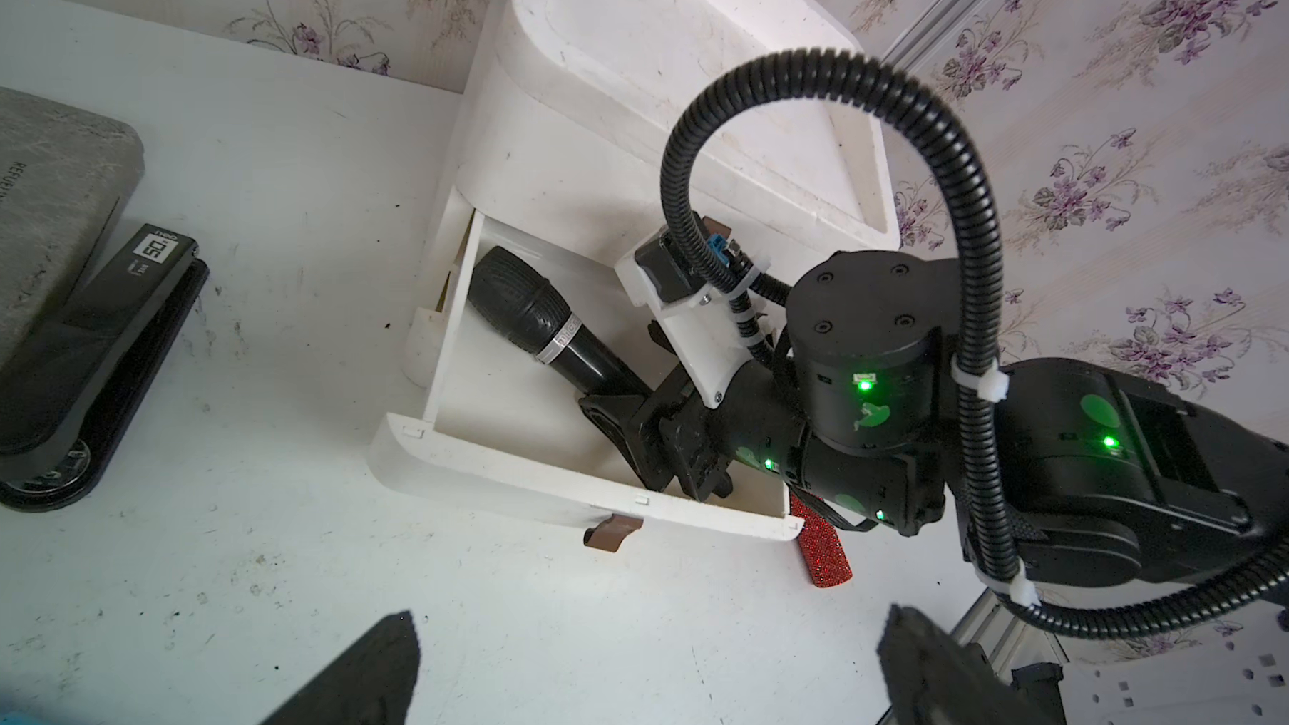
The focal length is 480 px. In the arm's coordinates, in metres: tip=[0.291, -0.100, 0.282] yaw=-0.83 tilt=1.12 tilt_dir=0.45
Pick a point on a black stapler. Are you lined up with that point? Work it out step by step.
Black stapler: at (89, 356)
Where the gripper would land if lowered straight down: (424, 675)
Error right in the image ~ -0.191 m
Error up in the image ~ 0.120 m
Image right, in the arm's axes = (cos(yaw), sin(yaw)) = (cos(-0.83), sin(-0.83)) = (0.675, -0.738)
Image up, in the arm's axes = (-sin(yaw), cos(yaw)) = (0.738, 0.675)
Move = error right * image right + error up * image up = -0.191 * (0.675, -0.738) + 0.120 * (0.738, 0.675) = (-0.040, 0.222) m
Target = tip + move = (0.291, -0.100) + (-0.040, 0.222) = (0.251, 0.122) m
Length of the move = sqrt((-0.040)**2 + 0.222**2) = 0.226 m
Lined up (within 0.02 m)? 0.226 >= 0.02, so no
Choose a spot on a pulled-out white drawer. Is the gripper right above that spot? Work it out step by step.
Pulled-out white drawer: at (542, 489)
Where the gripper would land if lowered straight down: (424, 675)
Error right in the image ~ 0.007 m
Error up in the image ~ 0.059 m
Image right, in the arm's axes = (cos(yaw), sin(yaw)) = (cos(-0.83), sin(-0.83)) = (0.675, -0.738)
Image up, in the arm's axes = (-sin(yaw), cos(yaw)) = (0.738, 0.675)
Move = error right * image right + error up * image up = 0.007 * (0.675, -0.738) + 0.059 * (0.738, 0.675) = (0.048, 0.035) m
Target = tip + move = (0.291, -0.100) + (0.048, 0.035) = (0.339, -0.065) m
Length of the move = sqrt(0.048**2 + 0.035**2) = 0.059 m
Lined up (within 0.02 m)? 0.059 >= 0.02, so no
